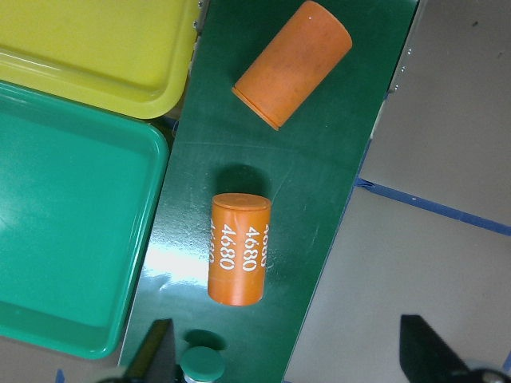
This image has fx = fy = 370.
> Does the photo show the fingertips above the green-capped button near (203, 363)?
Yes.
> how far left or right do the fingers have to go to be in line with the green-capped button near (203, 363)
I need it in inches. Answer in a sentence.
The lateral move that lines the hand up with the green-capped button near (203, 363) is 2.4 inches left.
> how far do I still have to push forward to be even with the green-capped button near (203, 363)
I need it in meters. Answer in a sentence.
Measured along the approach axis, the fingertips are short of the green-capped button near (203, 363) by 0.155 meters.
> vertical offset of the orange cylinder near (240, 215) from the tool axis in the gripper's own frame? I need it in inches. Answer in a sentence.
The up/down move of the end effector in its own frame that lines it up with the orange cylinder near (240, 215) is 1.1 inches up.
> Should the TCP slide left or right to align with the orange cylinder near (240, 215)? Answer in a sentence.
To reach the orange cylinder near (240, 215), the hand has to go left.
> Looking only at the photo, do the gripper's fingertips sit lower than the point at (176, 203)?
Yes.
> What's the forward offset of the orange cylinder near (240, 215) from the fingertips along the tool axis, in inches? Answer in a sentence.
The approach-axis offset between the TCP and the orange cylinder near (240, 215) is 4.3 inches.
